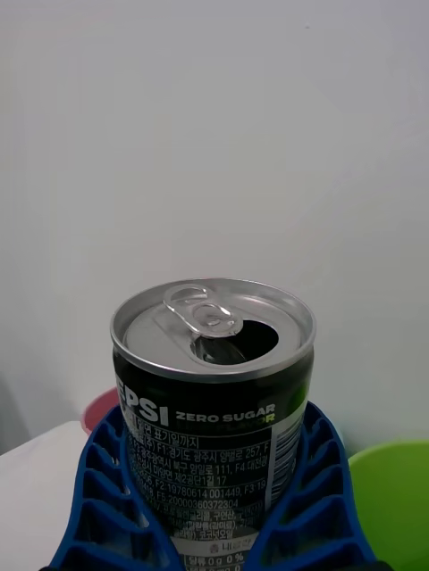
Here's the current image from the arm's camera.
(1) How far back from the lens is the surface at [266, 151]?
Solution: 35.7 centimeters.
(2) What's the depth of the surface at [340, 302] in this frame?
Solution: 34.5 centimeters.
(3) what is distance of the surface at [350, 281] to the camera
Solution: 33.3 centimeters.
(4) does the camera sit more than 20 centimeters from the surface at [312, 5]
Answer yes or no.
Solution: Yes.
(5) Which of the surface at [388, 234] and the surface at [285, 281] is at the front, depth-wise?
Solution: The surface at [388, 234].
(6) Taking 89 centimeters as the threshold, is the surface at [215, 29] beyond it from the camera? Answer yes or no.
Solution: No.
